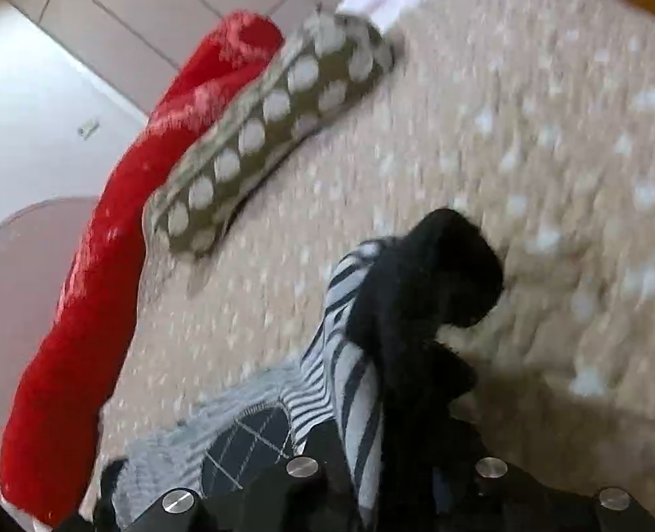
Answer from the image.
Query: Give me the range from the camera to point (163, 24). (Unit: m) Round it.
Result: 1.91
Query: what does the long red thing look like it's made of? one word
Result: Fabric
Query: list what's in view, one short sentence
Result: A beige quilted cover, a green pillow with white dots, a long red fabric item, a black, grey and striped cloth bundle, a tiled floor and black gripper parts with metal screws.
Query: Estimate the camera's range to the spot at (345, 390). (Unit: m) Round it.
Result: 0.09
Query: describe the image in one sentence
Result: A gripper holds a bundle of black, grey and striped fabric over a beige quilted surface, with a polka-dot pillow and a long red fabric item along the far edge.
